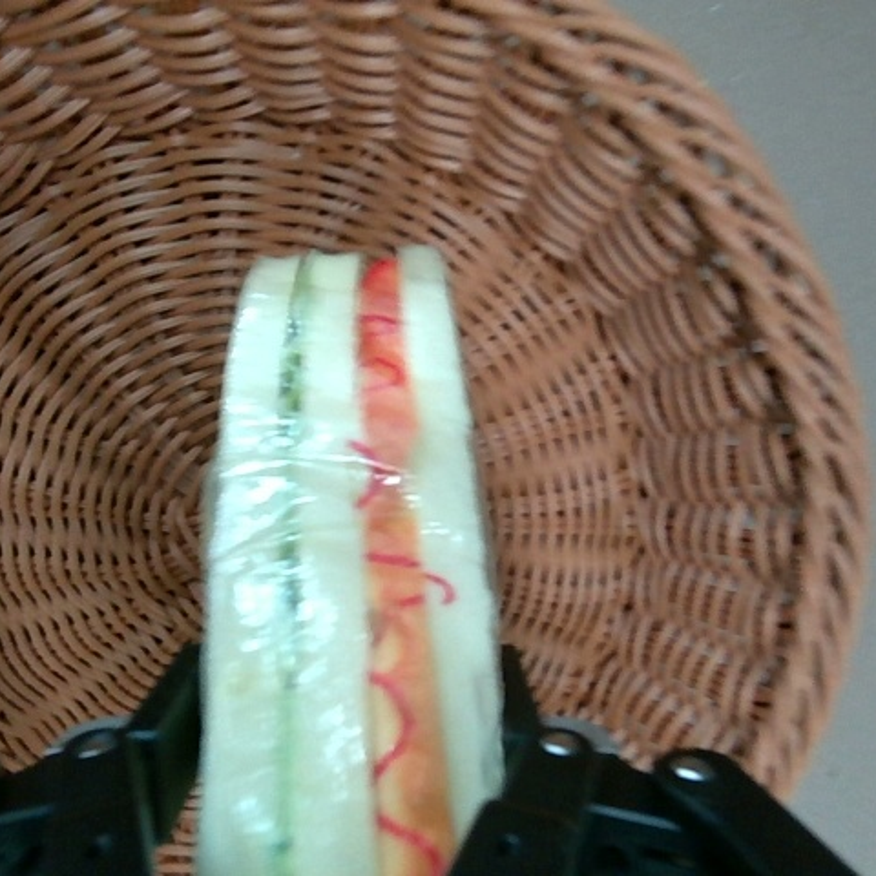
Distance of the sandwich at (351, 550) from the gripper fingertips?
4.8 cm in a straight line.

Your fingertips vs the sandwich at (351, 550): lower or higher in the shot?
The fingertips are lower in the shot.

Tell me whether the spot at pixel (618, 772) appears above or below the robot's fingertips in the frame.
In the frame, the spot at pixel (618, 772) is below the robot's fingertips.

